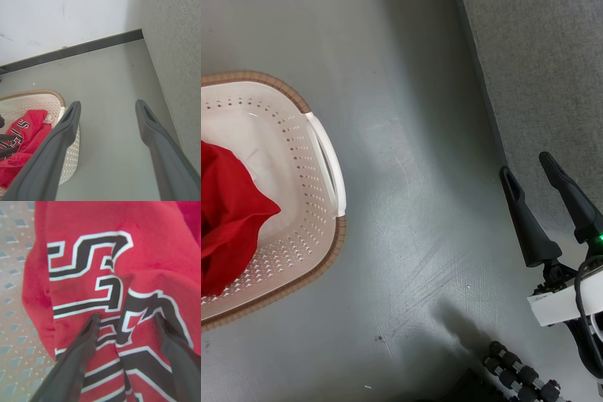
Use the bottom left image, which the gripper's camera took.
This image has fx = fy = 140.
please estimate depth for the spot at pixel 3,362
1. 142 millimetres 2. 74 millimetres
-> 1. 142 millimetres
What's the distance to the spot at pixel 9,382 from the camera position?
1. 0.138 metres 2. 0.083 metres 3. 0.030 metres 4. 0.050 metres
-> 1. 0.138 metres
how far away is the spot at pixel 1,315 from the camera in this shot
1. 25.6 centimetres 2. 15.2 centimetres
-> 2. 15.2 centimetres
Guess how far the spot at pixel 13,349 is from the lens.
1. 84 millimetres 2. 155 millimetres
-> 2. 155 millimetres
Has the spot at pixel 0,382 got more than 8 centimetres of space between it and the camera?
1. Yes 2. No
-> 1. Yes
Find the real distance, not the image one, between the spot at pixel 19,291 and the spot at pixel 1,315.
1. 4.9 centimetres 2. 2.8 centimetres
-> 2. 2.8 centimetres
